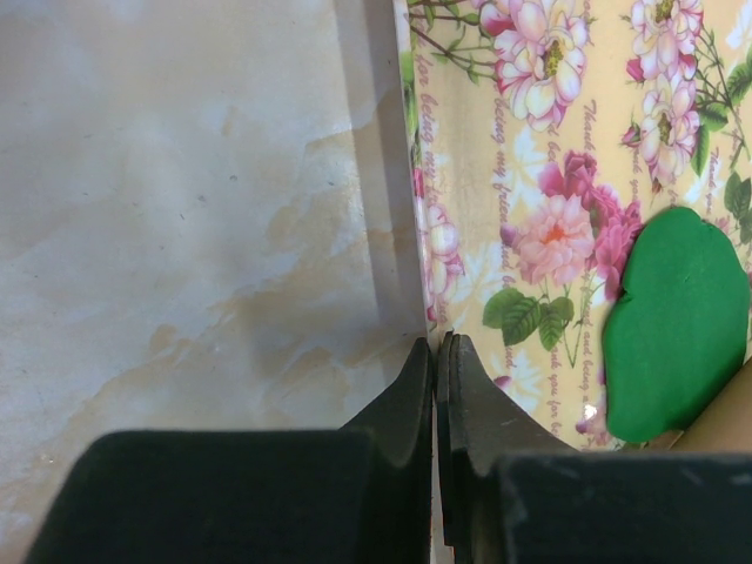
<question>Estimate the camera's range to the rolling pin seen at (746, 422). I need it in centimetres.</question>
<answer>21.0cm</answer>
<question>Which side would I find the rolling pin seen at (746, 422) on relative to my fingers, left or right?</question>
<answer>Right</answer>
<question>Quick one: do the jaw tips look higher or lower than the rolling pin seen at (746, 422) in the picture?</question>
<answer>Higher</answer>
